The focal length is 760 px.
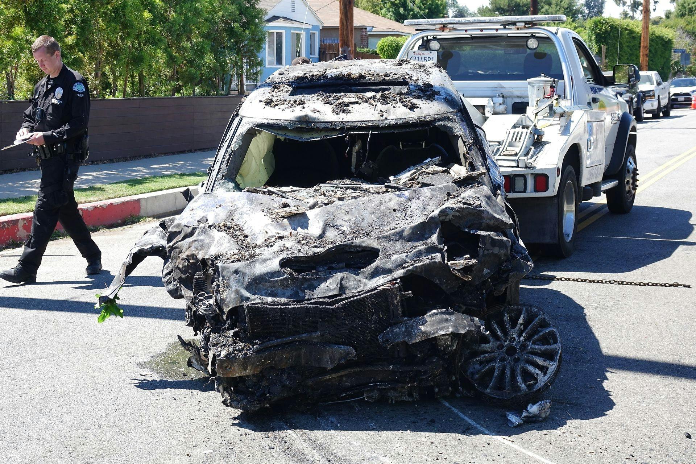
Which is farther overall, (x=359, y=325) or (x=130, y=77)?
(x=130, y=77)

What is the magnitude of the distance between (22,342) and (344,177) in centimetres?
270

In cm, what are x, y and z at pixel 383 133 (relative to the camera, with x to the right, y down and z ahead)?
(26, -73, 561)

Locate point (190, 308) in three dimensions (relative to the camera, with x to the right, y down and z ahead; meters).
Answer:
(-0.89, 0.43, 4.28)

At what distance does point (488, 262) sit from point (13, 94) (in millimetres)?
12952

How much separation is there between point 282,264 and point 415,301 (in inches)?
30.0

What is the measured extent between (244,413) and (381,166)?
2.35 m

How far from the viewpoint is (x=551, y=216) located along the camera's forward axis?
7.62m

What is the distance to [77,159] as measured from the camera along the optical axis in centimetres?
730

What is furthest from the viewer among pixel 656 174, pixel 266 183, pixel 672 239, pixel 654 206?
pixel 656 174

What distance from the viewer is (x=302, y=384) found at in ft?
13.4

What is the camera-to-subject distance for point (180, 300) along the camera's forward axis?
658 centimetres

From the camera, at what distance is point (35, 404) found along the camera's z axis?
443cm

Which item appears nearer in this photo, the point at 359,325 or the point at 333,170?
the point at 359,325

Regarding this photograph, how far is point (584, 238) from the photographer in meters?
9.16

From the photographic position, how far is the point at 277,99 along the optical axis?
18.8ft

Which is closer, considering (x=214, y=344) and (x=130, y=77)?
(x=214, y=344)

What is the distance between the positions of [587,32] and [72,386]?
42.4 meters

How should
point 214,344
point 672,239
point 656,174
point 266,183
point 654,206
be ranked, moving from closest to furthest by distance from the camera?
point 214,344 → point 266,183 → point 672,239 → point 654,206 → point 656,174

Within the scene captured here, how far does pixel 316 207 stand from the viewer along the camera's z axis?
4.64m

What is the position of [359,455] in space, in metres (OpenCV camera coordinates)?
(0.06, 1.10, 3.72)

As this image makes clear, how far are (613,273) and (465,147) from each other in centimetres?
294

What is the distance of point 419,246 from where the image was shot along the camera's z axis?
4.19m
